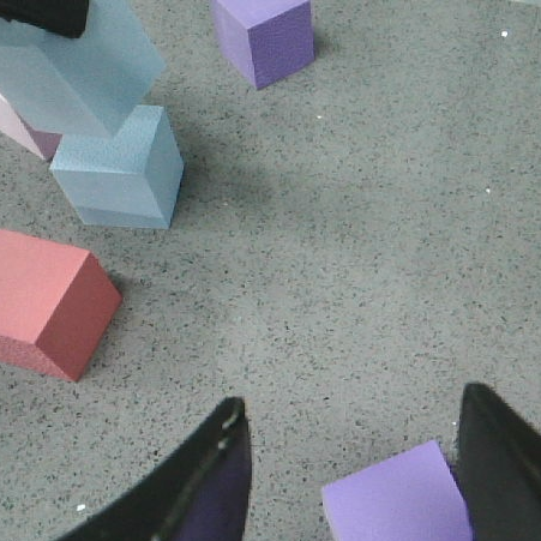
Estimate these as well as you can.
> Suppose a light puff of air blows the blue block at (119, 180) slightly toward the camera's right. Do the blue block at (119, 180) and the purple cube at (263, 35) end up further apart or closer together?
closer together
> Starting above the blue block at (119, 180), does the gripper need to move left in the image to reach the purple cube at (263, 35)?
no
